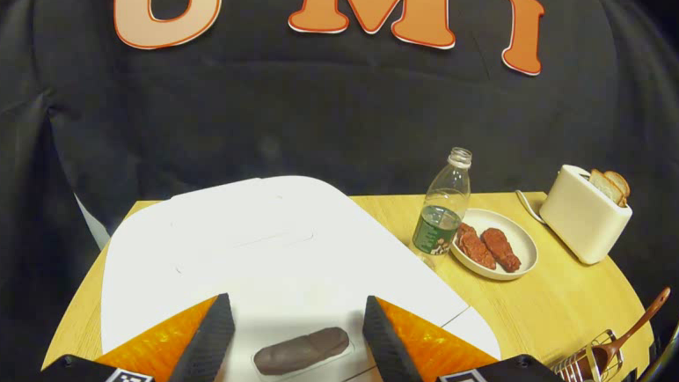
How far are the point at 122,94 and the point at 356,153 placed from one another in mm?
602

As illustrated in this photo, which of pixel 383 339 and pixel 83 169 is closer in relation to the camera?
pixel 383 339

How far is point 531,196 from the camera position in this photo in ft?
2.44

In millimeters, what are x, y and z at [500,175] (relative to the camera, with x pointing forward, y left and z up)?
(710, -464, 52)

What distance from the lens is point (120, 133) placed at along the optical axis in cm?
55.6

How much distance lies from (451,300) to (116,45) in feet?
2.63

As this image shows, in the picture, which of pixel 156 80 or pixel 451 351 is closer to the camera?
pixel 451 351

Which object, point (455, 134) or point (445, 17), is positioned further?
point (455, 134)

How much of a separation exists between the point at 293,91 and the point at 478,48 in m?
0.43

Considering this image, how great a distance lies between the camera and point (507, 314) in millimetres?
356

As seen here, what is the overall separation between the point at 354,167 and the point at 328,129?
0.401ft

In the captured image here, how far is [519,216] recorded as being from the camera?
0.64 metres

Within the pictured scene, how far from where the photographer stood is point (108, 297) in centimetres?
13.0

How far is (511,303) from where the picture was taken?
1.234ft

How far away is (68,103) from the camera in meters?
0.45

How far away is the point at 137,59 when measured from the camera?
44.3 cm

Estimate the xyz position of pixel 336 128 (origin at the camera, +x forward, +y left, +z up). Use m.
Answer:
(0.586, 0.004, 0.149)
